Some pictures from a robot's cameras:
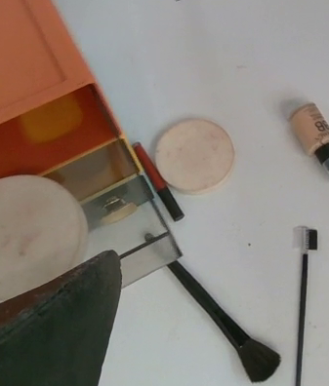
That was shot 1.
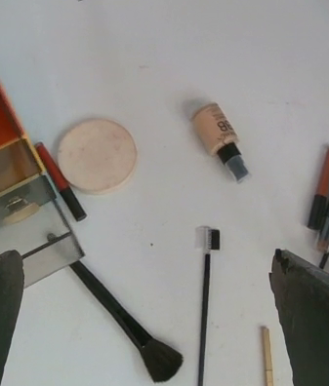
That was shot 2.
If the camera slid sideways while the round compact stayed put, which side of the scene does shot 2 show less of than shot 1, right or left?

left

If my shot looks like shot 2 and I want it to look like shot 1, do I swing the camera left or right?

left

